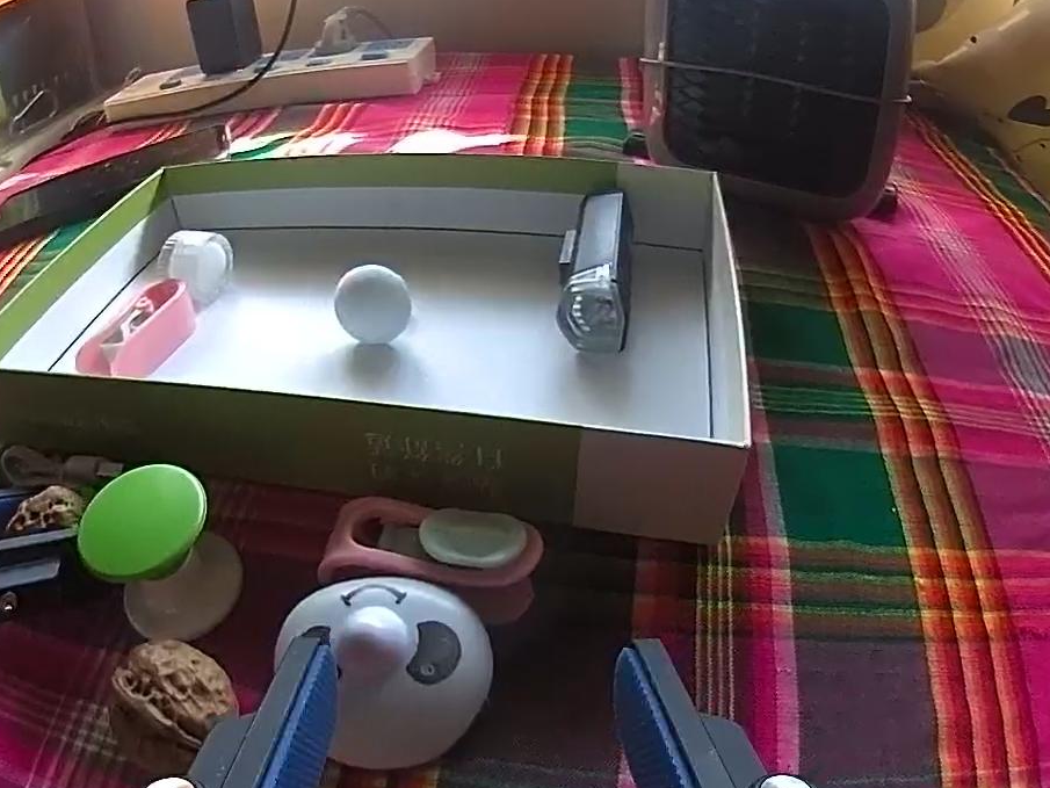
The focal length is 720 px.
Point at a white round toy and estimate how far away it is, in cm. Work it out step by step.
Pixel: (413, 653)
Opposite edges: (343, 582), (442, 752)
Span in the image = √((442 - 343)² + (752 - 582)²) = 197 px
Real span ≈ 4.0 cm
Depth = focal length · real span / span in the image = 720 · 4.0 / 197 = 14.6 cm
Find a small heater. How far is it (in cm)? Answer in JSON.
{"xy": [780, 30], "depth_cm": 22.8}
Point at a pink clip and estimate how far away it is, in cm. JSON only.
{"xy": [156, 324], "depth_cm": 22.7}
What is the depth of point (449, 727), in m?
0.14
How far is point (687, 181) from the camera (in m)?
0.24
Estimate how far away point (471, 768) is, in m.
0.14
